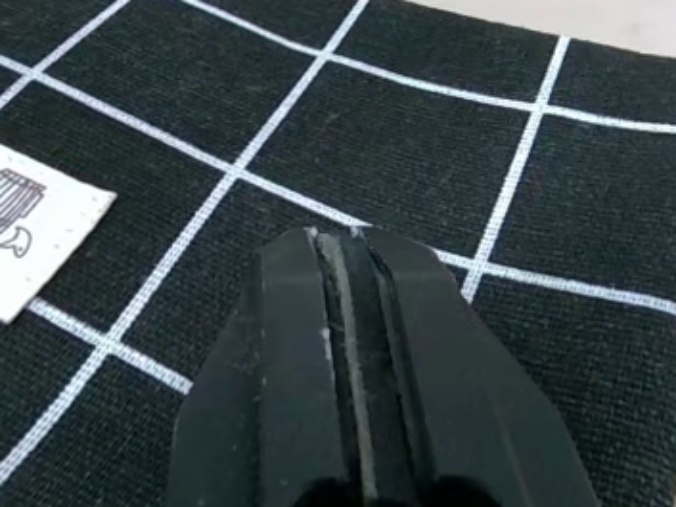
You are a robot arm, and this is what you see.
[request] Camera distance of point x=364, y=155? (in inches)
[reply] 5.0
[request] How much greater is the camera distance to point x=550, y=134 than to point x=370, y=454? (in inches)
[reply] 2.7
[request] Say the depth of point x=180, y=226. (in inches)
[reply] 4.5
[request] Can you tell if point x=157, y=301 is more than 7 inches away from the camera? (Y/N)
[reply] N
